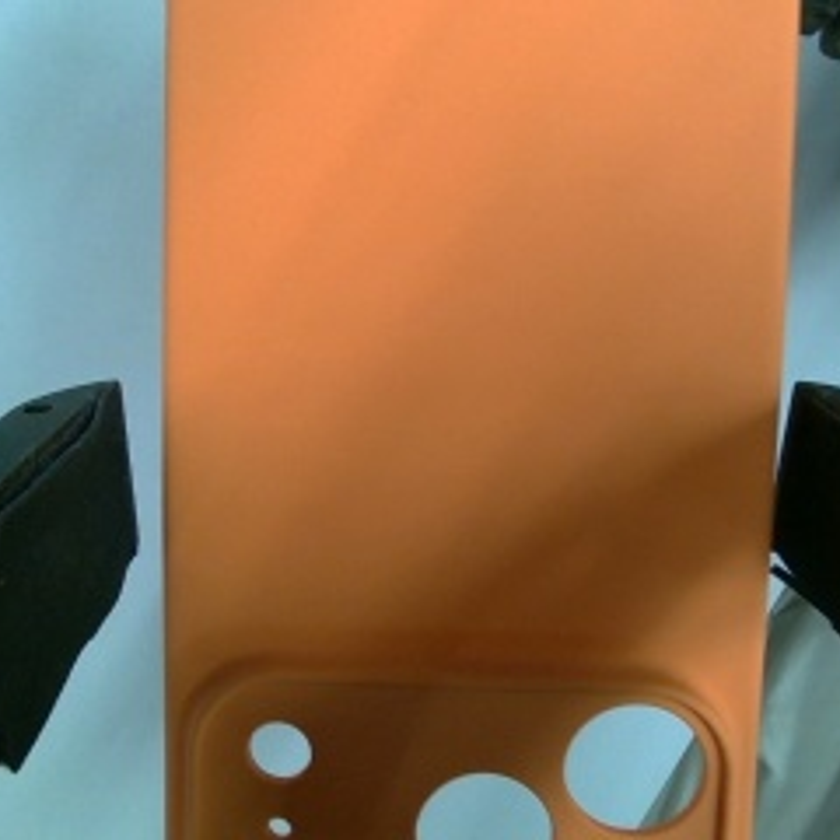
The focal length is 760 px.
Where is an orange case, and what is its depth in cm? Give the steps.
Position in the image: (481, 173)
Edges: (169, 419), (775, 419)
Apparent size = 775 - 169 = 606 px
Real size ≈ 6.6 cm
Depth = focal length * real size / apparent size = 760 * 6.6 / 606 = 8.3 cm
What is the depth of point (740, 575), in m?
0.09
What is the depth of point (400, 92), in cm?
8.0
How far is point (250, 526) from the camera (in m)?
0.08
